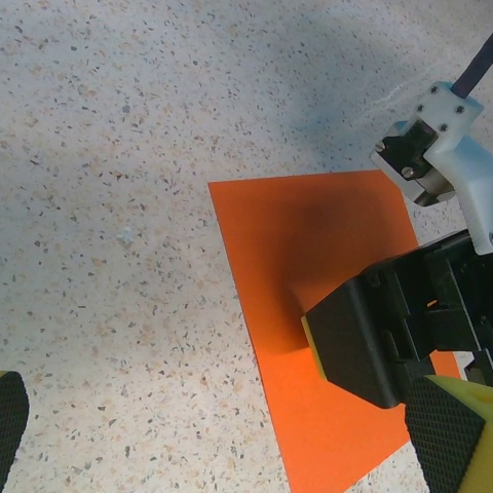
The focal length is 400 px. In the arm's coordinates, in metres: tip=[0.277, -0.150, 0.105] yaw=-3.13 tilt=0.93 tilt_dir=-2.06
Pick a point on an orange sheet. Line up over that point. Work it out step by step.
Orange sheet: pixel (298, 233)
Where the gripper would land: (94, 382)
Error right in the image ≈ 0.122 m
Error up in the image ≈ 0.090 m
Image right, in the arm's axes = (cos(yaw), sin(yaw)) = (cos(-3.13), sin(-3.13)) = (-1.000, -0.012)
Image up, in the arm's axes = (-sin(yaw), cos(yaw)) = (0.012, -1.000)
Move = error right * image right + error up * image up = 0.122 * (-1.000, -0.012) + 0.090 * (0.012, -1.000) = (-0.121, -0.091) m
Target = tip + move = (0.277, -0.150) + (-0.121, -0.091) = (0.156, -0.241) m
Length of the move = sqrt((-0.121)^2 + (-0.091)^2) = 0.151 m
Lined up already (within 0.02 m)? 0.151 >= 0.02, so no
